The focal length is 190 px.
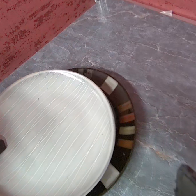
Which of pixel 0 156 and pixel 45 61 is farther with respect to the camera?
pixel 45 61

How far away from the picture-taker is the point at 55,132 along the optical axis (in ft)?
1.027

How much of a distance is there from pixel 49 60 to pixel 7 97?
15.8 centimetres

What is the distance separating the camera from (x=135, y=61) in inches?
15.36

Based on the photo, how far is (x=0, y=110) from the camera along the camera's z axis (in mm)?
315

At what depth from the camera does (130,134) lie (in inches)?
11.62

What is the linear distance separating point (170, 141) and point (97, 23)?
319 millimetres

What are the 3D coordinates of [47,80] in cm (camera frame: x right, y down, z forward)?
(-9.3, -3.2, 33.9)

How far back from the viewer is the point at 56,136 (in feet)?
1.020

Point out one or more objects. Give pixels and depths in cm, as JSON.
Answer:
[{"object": "dark-rimmed plate", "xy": [126, 111], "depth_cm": 31.7}]

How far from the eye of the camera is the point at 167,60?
0.375 m

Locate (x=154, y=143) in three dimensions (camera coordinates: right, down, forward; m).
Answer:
(0.083, 0.062, 0.307)

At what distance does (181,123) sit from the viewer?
313 millimetres

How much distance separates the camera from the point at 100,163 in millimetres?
274

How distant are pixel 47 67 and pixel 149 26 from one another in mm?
256

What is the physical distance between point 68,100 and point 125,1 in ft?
1.064

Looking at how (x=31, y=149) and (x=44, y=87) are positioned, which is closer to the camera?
(x=31, y=149)

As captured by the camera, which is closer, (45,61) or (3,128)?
(3,128)
